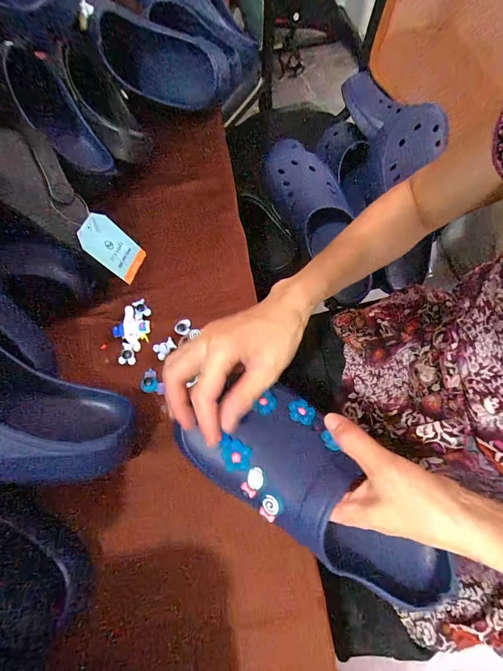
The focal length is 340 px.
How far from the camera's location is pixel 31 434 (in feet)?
1.09

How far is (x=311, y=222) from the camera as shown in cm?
62.9

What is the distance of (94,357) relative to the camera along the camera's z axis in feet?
1.36

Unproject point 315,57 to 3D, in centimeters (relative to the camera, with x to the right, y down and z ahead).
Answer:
(33.1, -143.2, 173.4)

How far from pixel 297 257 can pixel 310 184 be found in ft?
0.43

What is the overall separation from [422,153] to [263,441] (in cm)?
56.1

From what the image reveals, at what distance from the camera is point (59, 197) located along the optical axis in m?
0.36

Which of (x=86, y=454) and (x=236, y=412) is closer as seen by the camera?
(x=236, y=412)

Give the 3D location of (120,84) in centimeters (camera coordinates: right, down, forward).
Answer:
(-20.3, -38.8, 52.1)

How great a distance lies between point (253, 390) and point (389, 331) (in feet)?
0.83

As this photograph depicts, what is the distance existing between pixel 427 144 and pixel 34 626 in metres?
0.78

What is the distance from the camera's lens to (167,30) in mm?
496

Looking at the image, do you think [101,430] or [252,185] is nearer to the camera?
[101,430]

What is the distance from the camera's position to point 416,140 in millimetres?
563

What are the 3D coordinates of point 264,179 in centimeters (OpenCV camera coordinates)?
(2.3, -28.4, 61.2)

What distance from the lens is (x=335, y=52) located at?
6.068ft

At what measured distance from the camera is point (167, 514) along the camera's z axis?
1.184 feet

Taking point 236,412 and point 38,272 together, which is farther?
point 38,272

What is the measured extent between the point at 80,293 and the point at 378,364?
389 mm

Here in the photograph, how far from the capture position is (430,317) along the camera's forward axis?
0.41 metres

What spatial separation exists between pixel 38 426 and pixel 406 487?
0.33 m

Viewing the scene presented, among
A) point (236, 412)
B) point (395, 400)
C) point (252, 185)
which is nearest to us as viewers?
point (236, 412)

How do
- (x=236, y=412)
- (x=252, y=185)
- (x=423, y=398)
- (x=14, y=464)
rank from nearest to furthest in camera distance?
1. (x=236, y=412)
2. (x=14, y=464)
3. (x=423, y=398)
4. (x=252, y=185)
